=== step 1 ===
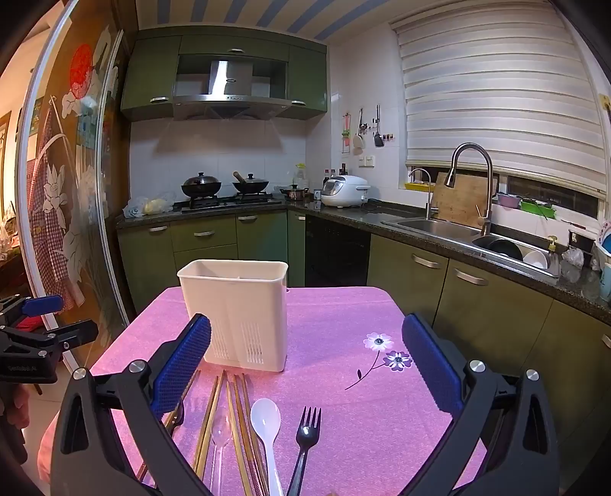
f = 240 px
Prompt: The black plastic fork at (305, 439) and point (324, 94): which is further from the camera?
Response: point (324, 94)

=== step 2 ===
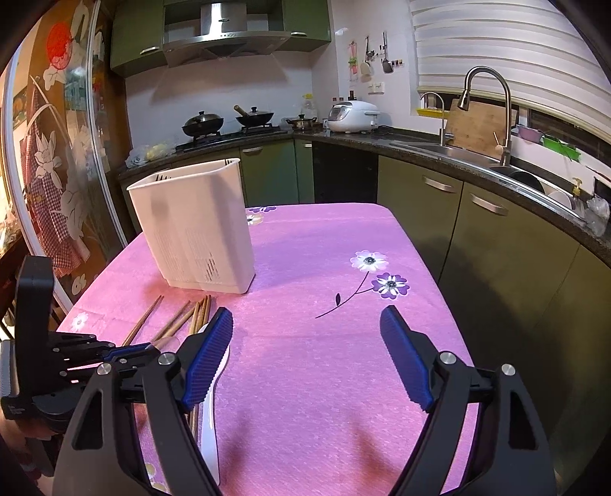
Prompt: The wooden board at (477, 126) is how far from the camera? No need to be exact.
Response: approximately 0.80 metres

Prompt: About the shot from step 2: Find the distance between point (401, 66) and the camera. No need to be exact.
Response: approximately 1.07 metres

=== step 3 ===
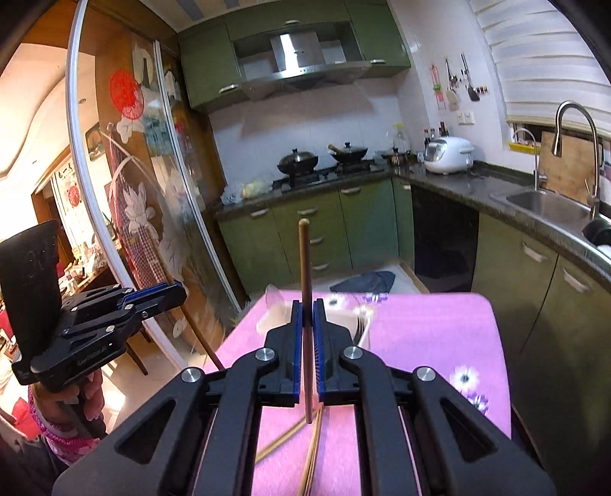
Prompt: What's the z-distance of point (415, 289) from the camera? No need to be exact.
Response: approximately 1.56 metres

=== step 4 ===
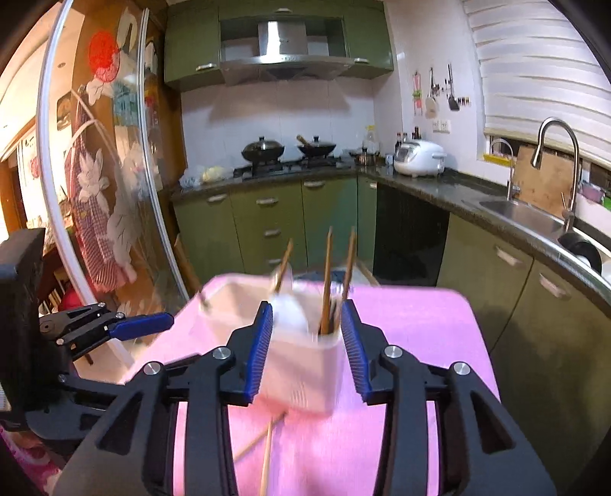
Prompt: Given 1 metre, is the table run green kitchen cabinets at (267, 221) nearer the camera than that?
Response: no

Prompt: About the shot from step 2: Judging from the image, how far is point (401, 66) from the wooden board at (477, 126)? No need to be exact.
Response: approximately 0.68 metres

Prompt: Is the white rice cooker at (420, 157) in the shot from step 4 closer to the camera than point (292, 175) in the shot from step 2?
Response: yes

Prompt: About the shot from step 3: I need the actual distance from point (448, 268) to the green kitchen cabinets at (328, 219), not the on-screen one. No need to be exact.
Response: approximately 0.88 metres

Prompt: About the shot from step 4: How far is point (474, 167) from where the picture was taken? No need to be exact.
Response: approximately 1.09 metres

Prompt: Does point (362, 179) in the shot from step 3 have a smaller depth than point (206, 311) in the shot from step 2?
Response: no

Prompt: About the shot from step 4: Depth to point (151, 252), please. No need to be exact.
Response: approximately 1.08 metres

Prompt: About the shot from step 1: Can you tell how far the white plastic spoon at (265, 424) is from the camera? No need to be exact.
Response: approximately 0.22 metres

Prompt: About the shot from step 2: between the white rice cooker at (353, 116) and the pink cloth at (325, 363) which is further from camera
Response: the white rice cooker

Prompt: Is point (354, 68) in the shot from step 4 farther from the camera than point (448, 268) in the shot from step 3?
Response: yes

